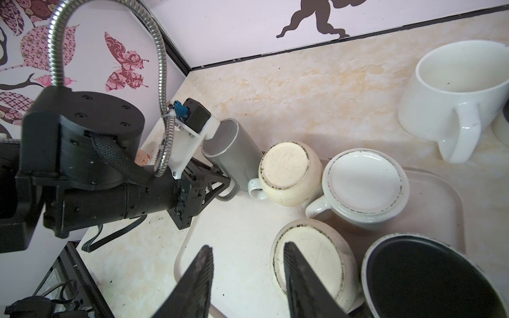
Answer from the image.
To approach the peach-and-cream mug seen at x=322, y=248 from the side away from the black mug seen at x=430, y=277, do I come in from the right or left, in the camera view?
Left
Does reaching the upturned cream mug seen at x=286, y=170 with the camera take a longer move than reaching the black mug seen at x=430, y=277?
Yes
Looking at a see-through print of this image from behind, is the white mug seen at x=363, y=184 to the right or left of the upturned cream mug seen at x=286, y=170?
Left
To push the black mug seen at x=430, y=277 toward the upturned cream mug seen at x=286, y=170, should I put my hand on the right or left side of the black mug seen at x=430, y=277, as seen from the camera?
Right
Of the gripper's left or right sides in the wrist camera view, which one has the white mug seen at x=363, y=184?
Right
